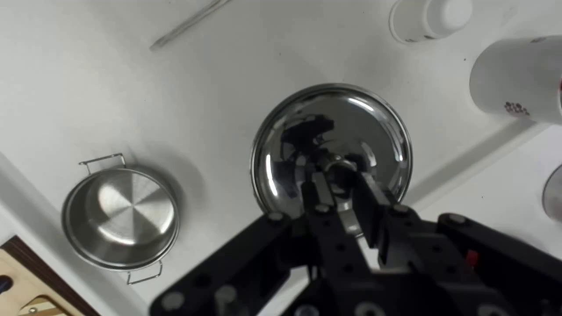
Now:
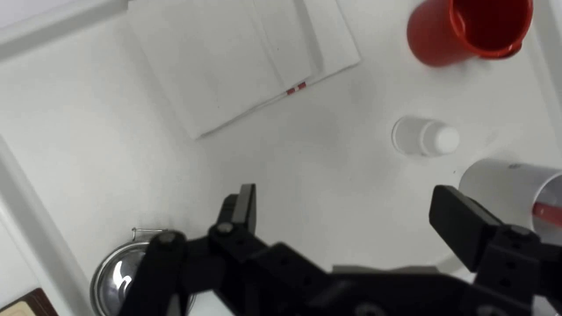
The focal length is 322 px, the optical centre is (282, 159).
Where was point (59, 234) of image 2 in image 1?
[20, 173]
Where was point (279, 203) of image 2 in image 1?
[263, 116]
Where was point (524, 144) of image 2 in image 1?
[547, 18]
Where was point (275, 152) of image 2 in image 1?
[251, 55]
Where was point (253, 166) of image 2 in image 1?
[227, 75]
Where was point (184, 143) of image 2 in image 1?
[139, 54]
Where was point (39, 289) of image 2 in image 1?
[15, 236]
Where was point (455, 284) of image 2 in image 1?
on the gripper
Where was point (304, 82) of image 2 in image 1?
out of view
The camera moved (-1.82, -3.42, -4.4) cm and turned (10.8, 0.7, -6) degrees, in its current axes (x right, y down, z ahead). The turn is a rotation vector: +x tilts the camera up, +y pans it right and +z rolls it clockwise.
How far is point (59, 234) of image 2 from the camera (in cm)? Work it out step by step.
Match in image 1: (20, 173)
Lens distortion: small
Corrected for the turn = (20, 173) rotated by (-10.8, -0.7, 6) degrees = (5, 206)
Shift in x = 5 - 59 = -54 px
Pixels from centre = 5 - 282 = -277 px
Depth = (focal length × move right - pixels from centre × move ahead) / shift = (322 × (-1.82) - (-277) × (-4.4)) / (-54) = (-586.04 - 1218.8) / (-54) = -1804.84 / (-54) = 33.4 cm
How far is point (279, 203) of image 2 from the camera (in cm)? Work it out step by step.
Match in image 1: (263, 116)
Lens distortion: small
Corrected for the turn = (263, 116) rotated by (-10.8, -0.7, 6) degrees = (261, 175)
Shift in y = 175 - 203 = -28 px
Pixels from centre = 175 - 159 = 16 px
Depth = (focal length × move down - pixels from centre × move ahead) / shift = (322 × (-3.42) - 16 × (-4.4)) / (-28) = (-1101.24 - (-70.4)) / (-28) = -1030.84 / (-28) = 36.8 cm
